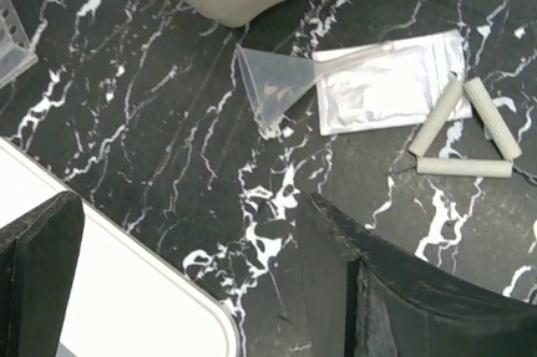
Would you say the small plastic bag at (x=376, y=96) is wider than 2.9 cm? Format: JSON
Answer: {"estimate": true}
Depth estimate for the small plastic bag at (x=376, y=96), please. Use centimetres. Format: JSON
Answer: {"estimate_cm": 36.6}
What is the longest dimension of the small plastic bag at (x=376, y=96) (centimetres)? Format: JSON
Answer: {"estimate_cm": 9.6}
